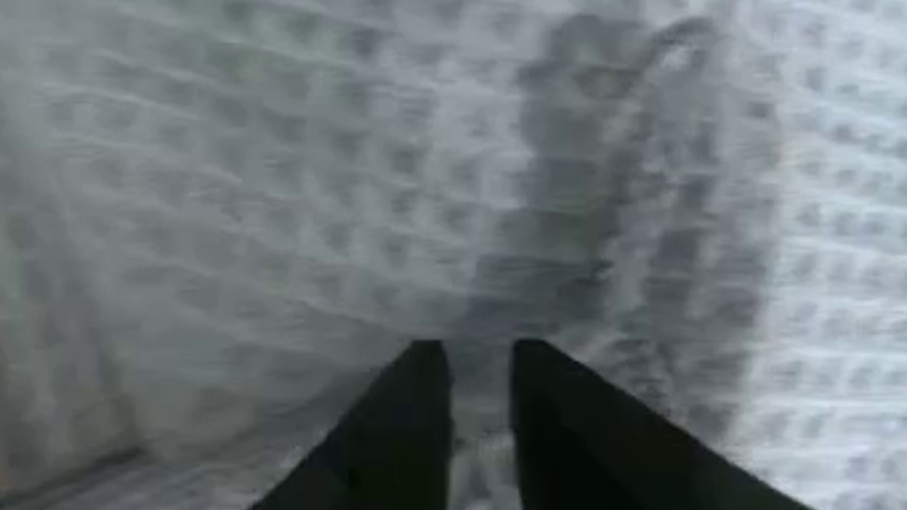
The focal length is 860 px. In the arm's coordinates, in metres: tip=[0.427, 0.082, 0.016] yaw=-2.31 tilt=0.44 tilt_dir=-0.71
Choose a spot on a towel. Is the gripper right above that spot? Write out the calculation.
Towel: at (472, 290)
Where the gripper would land: (466, 358)
Offset right in the picture ≈ 0.000 m
Offset up in the picture ≈ 0.011 m
Picture right, in the arm's axes = (cos(yaw), sin(yaw)) = (cos(-2.31), sin(-2.31)) = (-0.674, -0.739)
Picture up, in the arm's axes = (-sin(yaw), cos(yaw)) = (0.739, -0.674)
Move = offset right × picture right + offset up × picture up = 0.000 × (-0.674, -0.739) + 0.011 × (0.739, -0.674) = (0.008, -0.007) m
New position = tip + move = (0.427, 0.082) + (0.008, -0.007) = (0.435, 0.075) m
Length of the move = √(0.008² + (-0.007)²) = 0.011 m
Lined up (within 0.02 m)? 0.011 < 0.02, so yes
